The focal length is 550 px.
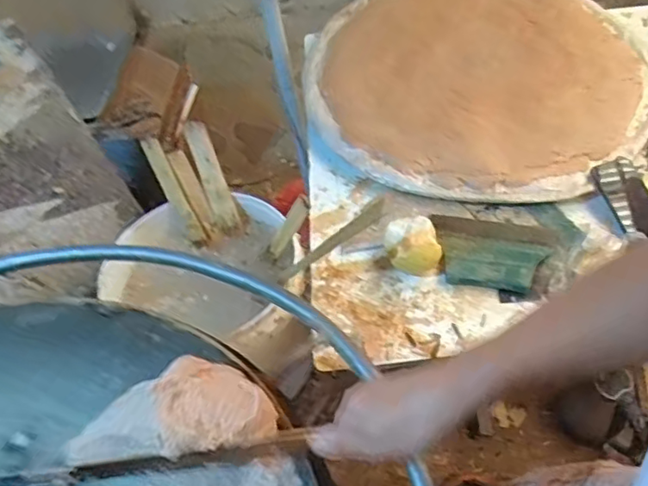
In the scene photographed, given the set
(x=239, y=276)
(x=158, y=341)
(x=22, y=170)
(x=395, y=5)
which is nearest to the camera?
(x=158, y=341)

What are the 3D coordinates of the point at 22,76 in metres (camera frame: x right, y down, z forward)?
(-0.420, -0.241, 0.877)

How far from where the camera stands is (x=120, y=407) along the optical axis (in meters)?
0.508

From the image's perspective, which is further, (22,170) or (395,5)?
(395,5)

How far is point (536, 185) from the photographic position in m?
0.847

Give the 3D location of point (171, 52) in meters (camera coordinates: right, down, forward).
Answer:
(-0.619, -0.808, 2.454)

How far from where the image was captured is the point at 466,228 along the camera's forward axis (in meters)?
0.851

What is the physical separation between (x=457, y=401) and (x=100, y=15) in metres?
2.105

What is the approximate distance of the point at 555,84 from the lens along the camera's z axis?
0.967 meters

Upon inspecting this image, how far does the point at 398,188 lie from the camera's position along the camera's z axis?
2.950ft

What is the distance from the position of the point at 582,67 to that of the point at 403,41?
0.356 metres

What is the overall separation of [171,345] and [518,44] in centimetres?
84.8

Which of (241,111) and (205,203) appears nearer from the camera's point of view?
(205,203)

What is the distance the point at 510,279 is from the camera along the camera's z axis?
77.6cm

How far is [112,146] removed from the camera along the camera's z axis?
1257mm

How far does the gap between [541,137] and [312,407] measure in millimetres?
638

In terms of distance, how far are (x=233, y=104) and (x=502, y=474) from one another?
63.33 inches

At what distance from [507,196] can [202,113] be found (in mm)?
1599

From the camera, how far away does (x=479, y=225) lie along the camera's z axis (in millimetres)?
854

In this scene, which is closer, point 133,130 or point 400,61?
point 400,61

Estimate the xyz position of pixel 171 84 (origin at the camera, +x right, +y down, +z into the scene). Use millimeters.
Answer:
(-377, -409, 1493)

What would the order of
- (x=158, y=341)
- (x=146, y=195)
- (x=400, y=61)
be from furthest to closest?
(x=146, y=195)
(x=400, y=61)
(x=158, y=341)

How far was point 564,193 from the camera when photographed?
2.730ft
